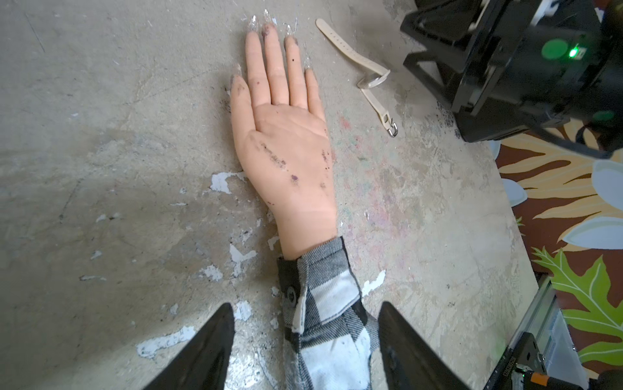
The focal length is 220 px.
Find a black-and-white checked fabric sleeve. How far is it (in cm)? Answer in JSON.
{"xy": [332, 329], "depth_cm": 13.7}
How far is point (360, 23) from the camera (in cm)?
33.0
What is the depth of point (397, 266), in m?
0.26
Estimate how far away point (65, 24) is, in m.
0.14
